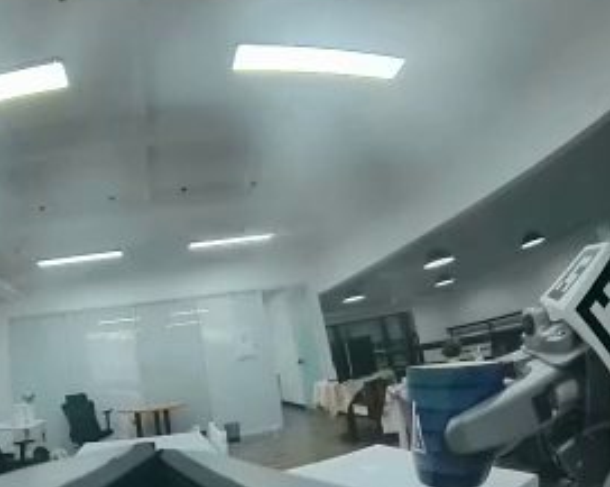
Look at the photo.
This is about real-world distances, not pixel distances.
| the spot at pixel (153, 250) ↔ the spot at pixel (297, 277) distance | 2.6 m |
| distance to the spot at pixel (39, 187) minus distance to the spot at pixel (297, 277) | -2.8 m |
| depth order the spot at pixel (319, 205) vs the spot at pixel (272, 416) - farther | The spot at pixel (319, 205) |
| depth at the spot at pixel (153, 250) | 5.5 m |
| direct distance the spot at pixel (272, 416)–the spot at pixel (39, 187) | 5.1 m |
